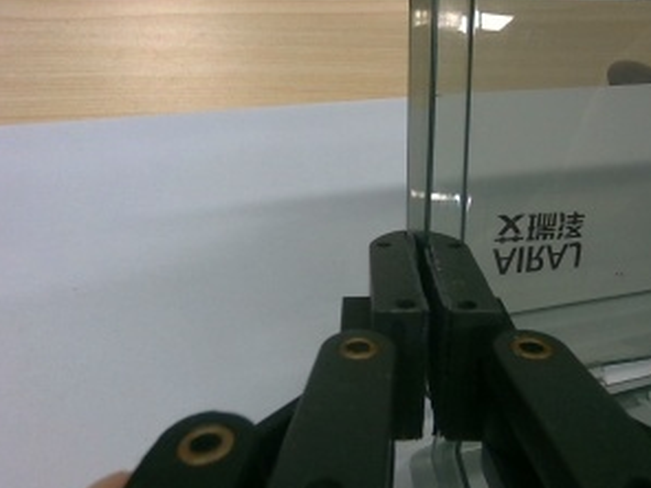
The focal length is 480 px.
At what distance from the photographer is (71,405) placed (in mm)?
131

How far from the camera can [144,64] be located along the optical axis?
219mm

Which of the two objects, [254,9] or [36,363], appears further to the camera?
[254,9]

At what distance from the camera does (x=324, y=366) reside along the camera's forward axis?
0.068 meters

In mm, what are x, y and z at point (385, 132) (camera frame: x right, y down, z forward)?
(25, -44, 189)

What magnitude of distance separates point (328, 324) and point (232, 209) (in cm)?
5.1

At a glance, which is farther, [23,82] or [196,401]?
[23,82]

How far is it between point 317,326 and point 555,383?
0.310 ft

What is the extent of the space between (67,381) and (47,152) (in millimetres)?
78

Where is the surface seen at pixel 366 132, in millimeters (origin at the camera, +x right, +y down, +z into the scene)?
(16, -44, 187)

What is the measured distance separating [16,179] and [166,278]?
0.194 feet

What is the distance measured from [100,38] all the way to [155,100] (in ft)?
0.143

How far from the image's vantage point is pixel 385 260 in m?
0.097

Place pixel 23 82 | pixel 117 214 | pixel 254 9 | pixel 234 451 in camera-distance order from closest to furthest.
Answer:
1. pixel 234 451
2. pixel 117 214
3. pixel 23 82
4. pixel 254 9

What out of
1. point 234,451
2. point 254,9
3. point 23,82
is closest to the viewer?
point 234,451

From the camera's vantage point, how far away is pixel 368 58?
0.788 ft

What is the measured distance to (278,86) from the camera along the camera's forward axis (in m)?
0.223

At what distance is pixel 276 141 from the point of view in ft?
0.590

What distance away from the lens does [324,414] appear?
0.192 ft

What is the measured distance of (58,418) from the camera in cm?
12.9

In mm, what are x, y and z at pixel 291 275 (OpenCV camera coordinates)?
(-10, 10, 155)

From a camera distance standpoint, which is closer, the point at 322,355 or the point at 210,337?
the point at 322,355

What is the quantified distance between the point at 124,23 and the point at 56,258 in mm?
134
